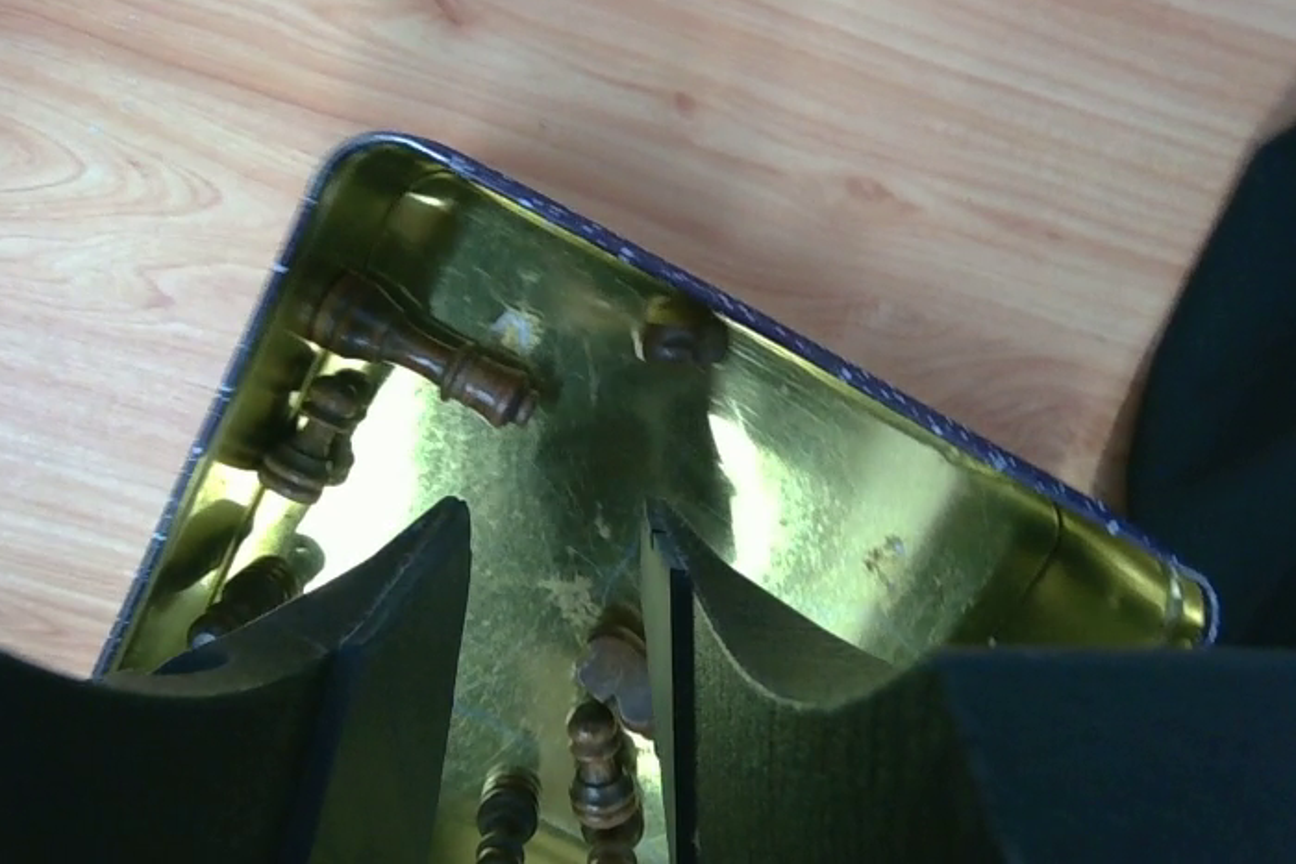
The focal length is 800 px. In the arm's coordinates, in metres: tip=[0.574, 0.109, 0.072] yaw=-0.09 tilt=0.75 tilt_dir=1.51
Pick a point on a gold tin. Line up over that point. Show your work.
Gold tin: pixel (847, 511)
Spot straight below the gripper: (564, 481)
Error right in the image ≈ 0.065 m
Error up in the image ≈ -0.006 m
Image right, in the arm's axes = (cos(yaw), sin(yaw)) = (cos(-0.09), sin(-0.09)) = (0.996, -0.090)
Image up, in the arm's axes = (-sin(yaw), cos(yaw)) = (0.090, 0.996)
Move = error right · image right + error up · image up = 0.065 · (0.996, -0.090) + (-0.006) · (0.090, 0.996) = (0.064, -0.012) m
Target = tip + move = (0.574, 0.109) + (0.064, -0.012) = (0.638, 0.097) m
Distance to move = √(0.064² + (-0.012)²) = 0.065 m
Already lined up (within 0.02 m)? 0.065 ≥ 0.02, so no
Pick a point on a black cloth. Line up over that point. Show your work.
Black cloth: pixel (1271, 382)
Spot straight below the gripper: (564, 481)
Error right in the image ≈ 0.147 m
Error up in the image ≈ 0.024 m
Image right, in the arm's axes = (cos(yaw), sin(yaw)) = (cos(-0.09), sin(-0.09)) = (0.996, -0.090)
Image up, in the arm's axes = (-sin(yaw), cos(yaw)) = (0.090, 0.996)
Move = error right · image right + error up · image up = 0.147 · (0.996, -0.090) + 0.024 · (0.090, 0.996) = (0.149, 0.011) m
Target = tip + move = (0.574, 0.109) + (0.149, 0.011) = (0.723, 0.120) m
Distance to move = √(0.149² + 0.011²) = 0.149 m
Already lined up (within 0.02 m)? 0.149 ≥ 0.02, so no
